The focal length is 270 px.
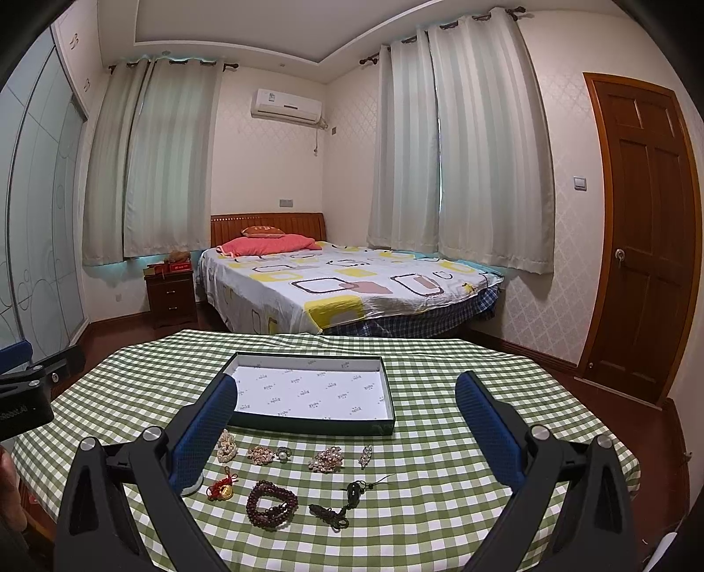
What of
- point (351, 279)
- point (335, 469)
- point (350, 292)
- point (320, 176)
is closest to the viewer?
point (335, 469)

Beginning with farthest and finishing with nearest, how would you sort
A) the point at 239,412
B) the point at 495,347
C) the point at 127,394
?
the point at 495,347, the point at 127,394, the point at 239,412

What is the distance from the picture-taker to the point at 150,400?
405 mm

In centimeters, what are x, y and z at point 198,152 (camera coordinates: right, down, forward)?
(-137.7, -143.0, 200.8)

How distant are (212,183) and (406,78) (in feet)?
6.90

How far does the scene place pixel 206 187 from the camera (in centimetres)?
214.9

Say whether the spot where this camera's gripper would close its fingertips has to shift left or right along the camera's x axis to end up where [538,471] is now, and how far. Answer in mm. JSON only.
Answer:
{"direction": "right", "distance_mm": 52}

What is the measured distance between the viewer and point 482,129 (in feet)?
4.44

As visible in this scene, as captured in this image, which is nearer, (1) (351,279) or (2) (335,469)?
(2) (335,469)

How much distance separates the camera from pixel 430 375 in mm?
552

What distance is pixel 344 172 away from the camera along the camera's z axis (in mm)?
2729

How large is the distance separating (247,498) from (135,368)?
18.70 inches

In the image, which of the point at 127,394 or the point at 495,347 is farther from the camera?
the point at 495,347

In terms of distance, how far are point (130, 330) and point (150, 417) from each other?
7.055ft

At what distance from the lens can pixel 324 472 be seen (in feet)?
1.01

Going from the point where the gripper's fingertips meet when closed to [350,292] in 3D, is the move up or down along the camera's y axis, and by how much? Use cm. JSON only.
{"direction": "up", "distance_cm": 7.1}

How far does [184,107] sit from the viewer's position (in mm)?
1748

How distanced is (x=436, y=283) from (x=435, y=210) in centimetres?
86.3

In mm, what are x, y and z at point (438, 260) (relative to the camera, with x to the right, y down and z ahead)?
(684, -297, 1841)

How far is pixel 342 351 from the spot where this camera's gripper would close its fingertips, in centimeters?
51.9

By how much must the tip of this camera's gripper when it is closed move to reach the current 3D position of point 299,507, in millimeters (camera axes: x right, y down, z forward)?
(-52, 207, 119)

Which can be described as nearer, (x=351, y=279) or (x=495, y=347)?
(x=351, y=279)

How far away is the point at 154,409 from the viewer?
383mm

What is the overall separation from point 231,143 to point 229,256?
130.6cm

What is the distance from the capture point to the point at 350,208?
275.7cm

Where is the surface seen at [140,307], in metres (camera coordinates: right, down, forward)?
(-1.967, 0.051, 2.072)

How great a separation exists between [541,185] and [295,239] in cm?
210.4
